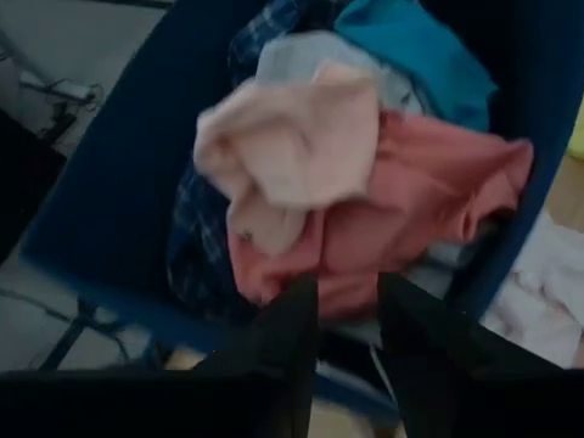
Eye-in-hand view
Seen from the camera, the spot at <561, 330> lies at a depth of 36.0 cm.
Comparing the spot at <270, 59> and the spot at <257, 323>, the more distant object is the spot at <270, 59>.
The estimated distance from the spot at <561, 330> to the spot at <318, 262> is 27.9 cm.
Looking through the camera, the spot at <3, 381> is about 3.6 cm away.
